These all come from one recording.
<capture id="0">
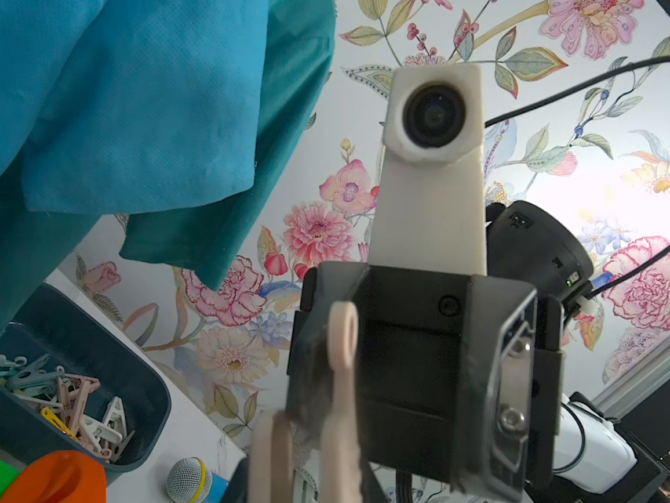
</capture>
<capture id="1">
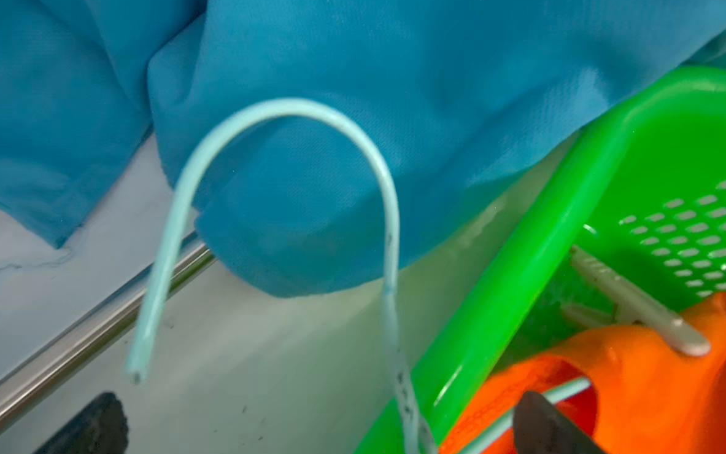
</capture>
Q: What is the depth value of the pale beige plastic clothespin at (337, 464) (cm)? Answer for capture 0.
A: Around 7.0 cm.
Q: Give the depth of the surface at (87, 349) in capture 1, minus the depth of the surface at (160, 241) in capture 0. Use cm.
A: -13.7 cm.
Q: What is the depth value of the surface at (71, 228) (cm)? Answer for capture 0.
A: Around 24.7 cm.
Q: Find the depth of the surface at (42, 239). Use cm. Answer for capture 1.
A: Around 18.1 cm.
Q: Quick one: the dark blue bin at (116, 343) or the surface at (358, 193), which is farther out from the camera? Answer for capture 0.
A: The surface at (358, 193).
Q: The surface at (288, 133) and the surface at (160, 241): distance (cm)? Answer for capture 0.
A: Around 12.4 cm.
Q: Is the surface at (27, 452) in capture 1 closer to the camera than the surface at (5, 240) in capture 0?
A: Yes.
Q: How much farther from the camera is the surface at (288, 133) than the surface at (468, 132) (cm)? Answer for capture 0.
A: Around 14.5 cm.
